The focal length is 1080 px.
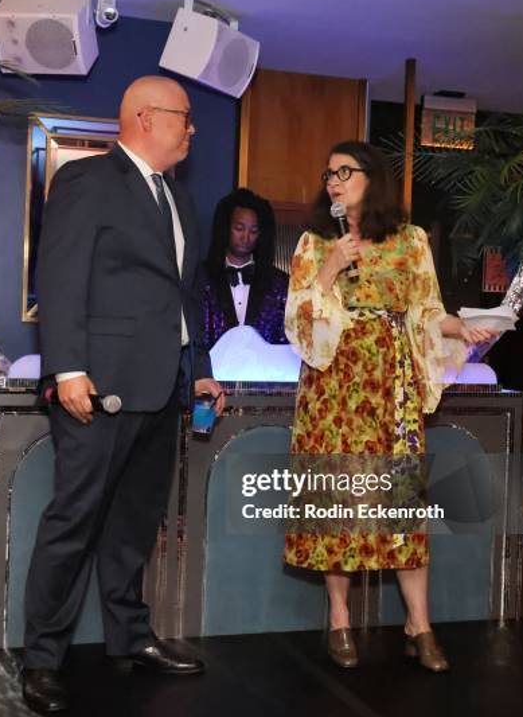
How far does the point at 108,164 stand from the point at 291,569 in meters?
1.46

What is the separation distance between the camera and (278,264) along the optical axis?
7.25 metres

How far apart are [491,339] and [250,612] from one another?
1.16m

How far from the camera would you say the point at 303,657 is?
129 inches

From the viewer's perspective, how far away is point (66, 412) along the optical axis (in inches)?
109

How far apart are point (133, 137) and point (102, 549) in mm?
1140

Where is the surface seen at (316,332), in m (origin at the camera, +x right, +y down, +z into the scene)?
(0.16, -0.07, 3.08)

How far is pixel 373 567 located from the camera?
3.13 metres

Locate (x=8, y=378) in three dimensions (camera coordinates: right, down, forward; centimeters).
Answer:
(-74, 6, 315)

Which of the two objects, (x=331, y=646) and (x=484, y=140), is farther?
(x=484, y=140)

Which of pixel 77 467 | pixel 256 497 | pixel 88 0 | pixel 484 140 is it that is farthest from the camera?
pixel 88 0

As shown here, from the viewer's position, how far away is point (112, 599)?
9.94 feet

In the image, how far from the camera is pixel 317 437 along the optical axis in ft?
10.4

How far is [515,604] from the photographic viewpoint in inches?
149

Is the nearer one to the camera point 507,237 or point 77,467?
point 77,467

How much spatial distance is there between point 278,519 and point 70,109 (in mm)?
3331

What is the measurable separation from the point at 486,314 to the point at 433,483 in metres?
0.62

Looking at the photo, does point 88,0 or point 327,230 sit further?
point 88,0

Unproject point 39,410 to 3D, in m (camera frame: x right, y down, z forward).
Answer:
(-0.65, 0.15, 3.18)

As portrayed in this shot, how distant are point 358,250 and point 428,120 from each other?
5350 millimetres

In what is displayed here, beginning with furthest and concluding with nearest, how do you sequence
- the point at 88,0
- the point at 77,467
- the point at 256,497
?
the point at 88,0, the point at 256,497, the point at 77,467

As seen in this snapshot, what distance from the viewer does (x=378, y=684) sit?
3033mm

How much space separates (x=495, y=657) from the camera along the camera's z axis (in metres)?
3.35
